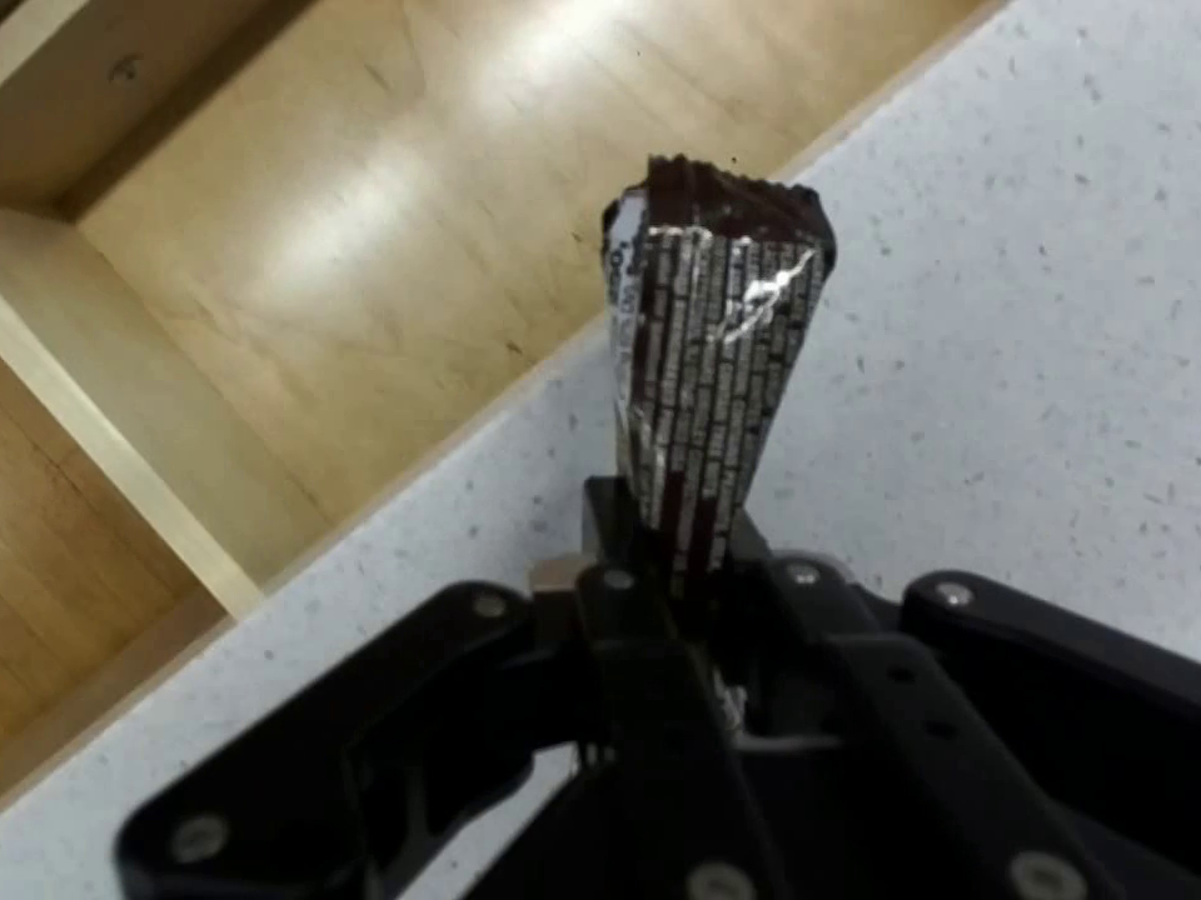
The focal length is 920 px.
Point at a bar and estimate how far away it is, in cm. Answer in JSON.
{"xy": [722, 338], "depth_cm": 12.7}
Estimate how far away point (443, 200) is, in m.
0.350
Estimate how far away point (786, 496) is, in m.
0.212
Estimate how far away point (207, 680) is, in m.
0.220
